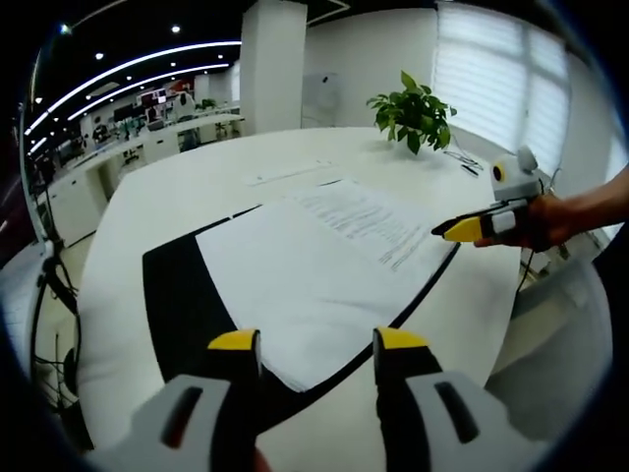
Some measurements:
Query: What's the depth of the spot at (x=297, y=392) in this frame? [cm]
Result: 15.1 cm.
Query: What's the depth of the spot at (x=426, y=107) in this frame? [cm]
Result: 68.9 cm.
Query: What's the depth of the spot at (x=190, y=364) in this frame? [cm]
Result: 15.6 cm.
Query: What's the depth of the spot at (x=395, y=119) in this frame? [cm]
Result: 72.5 cm.
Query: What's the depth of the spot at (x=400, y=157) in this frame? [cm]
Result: 76.2 cm.
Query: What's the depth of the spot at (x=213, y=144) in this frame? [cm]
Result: 85.2 cm.
